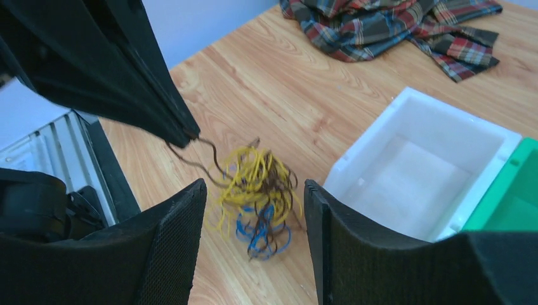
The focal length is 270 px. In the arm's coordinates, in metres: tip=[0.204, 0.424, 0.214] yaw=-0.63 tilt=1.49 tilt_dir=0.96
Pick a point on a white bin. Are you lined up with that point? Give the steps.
White bin: at (415, 171)
Where the gripper would land if lowered vertically: (292, 269)
Offset right in the picture ~ 0.162 m
Offset up in the picture ~ 0.108 m
Picture right, in the arm's axes = (cos(yaw), sin(yaw)) = (cos(-0.63), sin(-0.63)) = (0.808, -0.589)
Picture up, in the arm's axes = (-sin(yaw), cos(yaw)) = (0.589, 0.808)
Move = offset right * picture right + offset up * picture up = 0.162 * (0.808, -0.589) + 0.108 * (0.589, 0.808) = (0.195, -0.008) m
New position = tip + move = (0.204, 0.424) + (0.195, -0.008) = (0.399, 0.416) m
Length of the move = sqrt(0.195**2 + (-0.008)**2) = 0.195 m
Lined up (within 0.02 m)? 0.195 >= 0.02, so no
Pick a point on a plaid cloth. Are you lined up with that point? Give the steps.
Plaid cloth: at (353, 28)
Where the gripper would land if lowered vertically: (292, 269)
Offset right in the picture ~ 0.129 m
Offset up in the picture ~ 0.373 m
Picture right, in the arm's axes = (cos(yaw), sin(yaw)) = (cos(-0.63), sin(-0.63)) = (0.808, -0.589)
Picture up, in the arm's axes = (-sin(yaw), cos(yaw)) = (0.589, 0.808)
Move = offset right * picture right + offset up * picture up = 0.129 * (0.808, -0.589) + 0.373 * (0.589, 0.808) = (0.324, 0.225) m
New position = tip + move = (0.204, 0.424) + (0.324, 0.225) = (0.528, 0.649) m
Length of the move = sqrt(0.324**2 + 0.225**2) = 0.394 m
Lined up (within 0.02 m)? 0.394 >= 0.02, so no
